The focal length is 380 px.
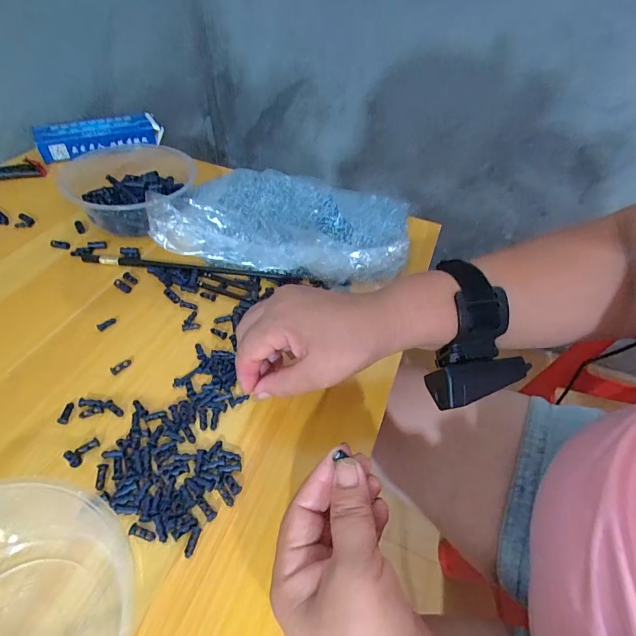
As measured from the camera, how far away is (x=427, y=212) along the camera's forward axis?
0.852 m

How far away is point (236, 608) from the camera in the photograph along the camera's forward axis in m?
0.224

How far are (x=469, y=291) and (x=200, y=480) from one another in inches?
8.95

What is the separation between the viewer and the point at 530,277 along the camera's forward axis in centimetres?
27.1

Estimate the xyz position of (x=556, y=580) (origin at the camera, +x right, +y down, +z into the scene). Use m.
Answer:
(0.150, 0.166, 0.241)

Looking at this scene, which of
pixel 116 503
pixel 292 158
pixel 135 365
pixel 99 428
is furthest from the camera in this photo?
pixel 292 158

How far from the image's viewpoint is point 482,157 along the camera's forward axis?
0.767 m

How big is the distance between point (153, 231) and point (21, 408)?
18.8 centimetres

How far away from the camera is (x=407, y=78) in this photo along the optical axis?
0.768m

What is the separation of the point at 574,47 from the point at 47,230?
84.1 cm

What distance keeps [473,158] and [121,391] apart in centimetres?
77.0

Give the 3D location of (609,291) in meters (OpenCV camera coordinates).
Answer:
(0.199, -0.018, 0.259)

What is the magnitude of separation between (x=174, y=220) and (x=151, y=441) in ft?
0.697

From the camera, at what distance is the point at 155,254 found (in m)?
0.419

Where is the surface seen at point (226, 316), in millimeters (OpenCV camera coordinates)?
(-88, -2, 366)

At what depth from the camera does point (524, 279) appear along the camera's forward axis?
10.72 inches

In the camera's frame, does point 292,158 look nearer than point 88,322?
No

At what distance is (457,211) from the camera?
0.837 metres

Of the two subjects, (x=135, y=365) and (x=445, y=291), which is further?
(x=135, y=365)

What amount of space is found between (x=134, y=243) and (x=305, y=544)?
0.363m

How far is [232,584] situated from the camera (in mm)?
230

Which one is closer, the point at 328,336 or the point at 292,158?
the point at 328,336

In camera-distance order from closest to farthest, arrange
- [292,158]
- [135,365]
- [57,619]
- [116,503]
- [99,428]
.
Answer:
[57,619], [116,503], [99,428], [135,365], [292,158]
